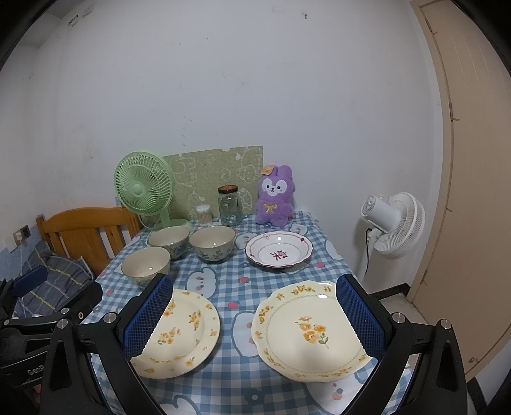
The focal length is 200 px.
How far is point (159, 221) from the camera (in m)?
0.726
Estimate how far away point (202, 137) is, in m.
0.687
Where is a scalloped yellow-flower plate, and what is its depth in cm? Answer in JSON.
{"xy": [304, 336], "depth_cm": 27.9}
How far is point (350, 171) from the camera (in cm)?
76.5
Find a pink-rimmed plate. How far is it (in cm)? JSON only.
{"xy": [274, 250], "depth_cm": 54.3}
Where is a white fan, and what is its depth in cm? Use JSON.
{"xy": [398, 218], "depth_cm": 62.4}
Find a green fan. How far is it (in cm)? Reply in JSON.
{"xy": [142, 176], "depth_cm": 50.8}
